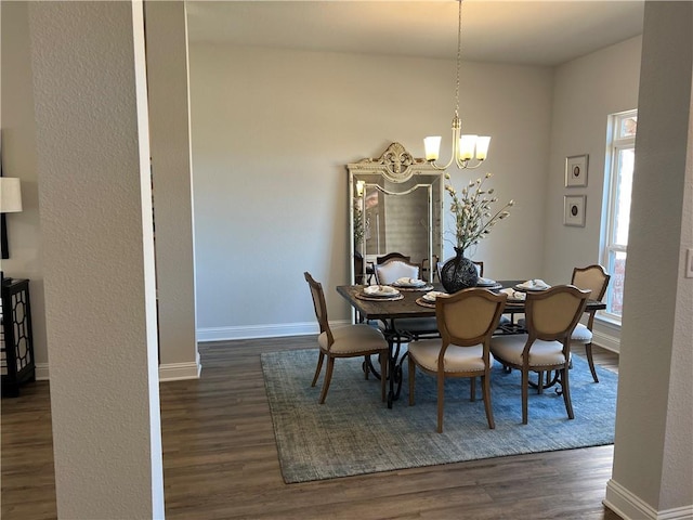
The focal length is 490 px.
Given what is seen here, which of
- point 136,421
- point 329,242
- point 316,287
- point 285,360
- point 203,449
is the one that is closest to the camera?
point 136,421

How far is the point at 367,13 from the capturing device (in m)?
4.02

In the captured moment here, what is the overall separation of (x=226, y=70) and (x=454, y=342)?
357cm

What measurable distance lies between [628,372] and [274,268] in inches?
145

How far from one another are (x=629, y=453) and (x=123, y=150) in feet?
7.97

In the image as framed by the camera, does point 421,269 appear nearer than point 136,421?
No

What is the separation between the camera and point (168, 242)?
3891 mm

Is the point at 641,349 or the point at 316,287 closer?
the point at 641,349

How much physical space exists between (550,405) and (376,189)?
9.27ft

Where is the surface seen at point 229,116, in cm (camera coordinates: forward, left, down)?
(498, 119, -146)

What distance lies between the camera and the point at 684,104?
1.93 meters

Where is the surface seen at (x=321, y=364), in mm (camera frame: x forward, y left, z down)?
(3822, 198, 813)

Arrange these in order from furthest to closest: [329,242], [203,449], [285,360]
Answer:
[329,242]
[285,360]
[203,449]

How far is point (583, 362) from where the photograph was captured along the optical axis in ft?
14.8

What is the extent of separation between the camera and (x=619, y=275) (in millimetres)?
5023

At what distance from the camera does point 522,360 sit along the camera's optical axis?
327 cm

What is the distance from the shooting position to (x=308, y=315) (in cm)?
540

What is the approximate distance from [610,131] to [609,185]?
54 centimetres

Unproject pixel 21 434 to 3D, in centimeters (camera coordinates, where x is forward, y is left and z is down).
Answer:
(307, 203, 109)

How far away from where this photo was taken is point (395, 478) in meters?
2.61

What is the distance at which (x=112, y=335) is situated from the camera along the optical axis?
156 cm

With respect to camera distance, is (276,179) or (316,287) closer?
(316,287)

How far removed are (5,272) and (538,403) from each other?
4252 millimetres
